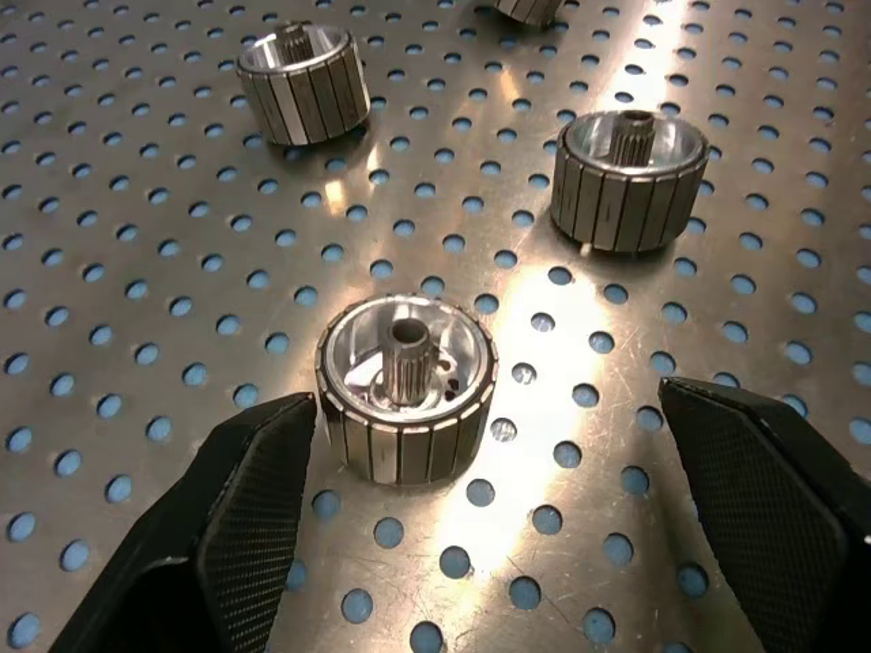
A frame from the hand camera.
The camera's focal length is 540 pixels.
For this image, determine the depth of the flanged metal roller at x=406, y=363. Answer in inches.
4.1

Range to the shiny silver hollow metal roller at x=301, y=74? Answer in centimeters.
15.5

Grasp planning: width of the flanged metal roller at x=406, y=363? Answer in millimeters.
33

